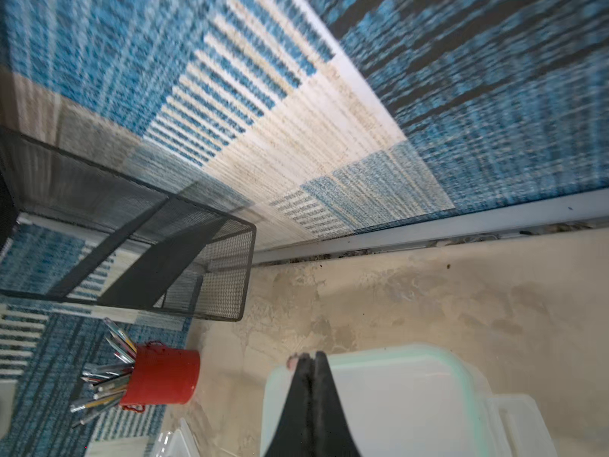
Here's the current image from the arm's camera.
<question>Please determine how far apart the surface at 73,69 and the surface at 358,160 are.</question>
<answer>Close to 24.1 centimetres.</answer>
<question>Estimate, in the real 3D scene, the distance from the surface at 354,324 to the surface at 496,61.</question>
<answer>About 25.4 centimetres apart.</answer>
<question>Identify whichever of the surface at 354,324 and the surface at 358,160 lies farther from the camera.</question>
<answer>That would be the surface at 354,324.</answer>
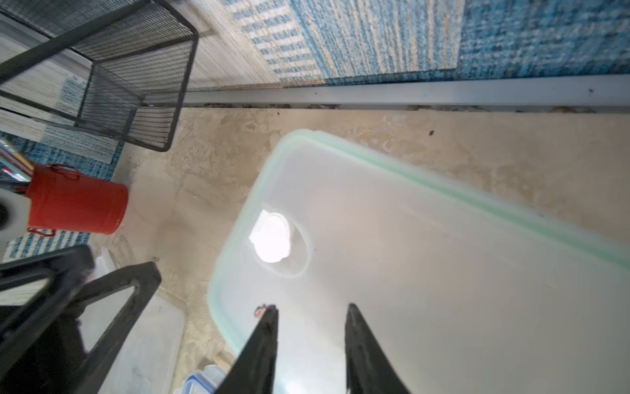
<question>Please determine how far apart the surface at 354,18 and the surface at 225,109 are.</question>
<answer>Close to 21.9 centimetres.</answer>
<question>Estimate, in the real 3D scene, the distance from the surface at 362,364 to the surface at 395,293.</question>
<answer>About 11.4 centimetres apart.</answer>
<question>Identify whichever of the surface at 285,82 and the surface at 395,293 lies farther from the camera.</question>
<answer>That would be the surface at 285,82.</answer>
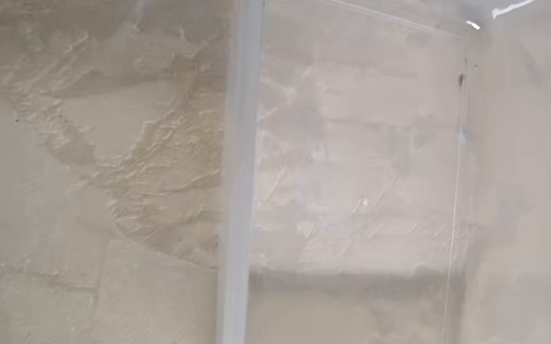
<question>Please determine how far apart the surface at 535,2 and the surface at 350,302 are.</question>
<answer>Close to 15.6 centimetres.</answer>
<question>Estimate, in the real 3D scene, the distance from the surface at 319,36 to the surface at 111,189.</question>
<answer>About 10.3 centimetres apart.</answer>
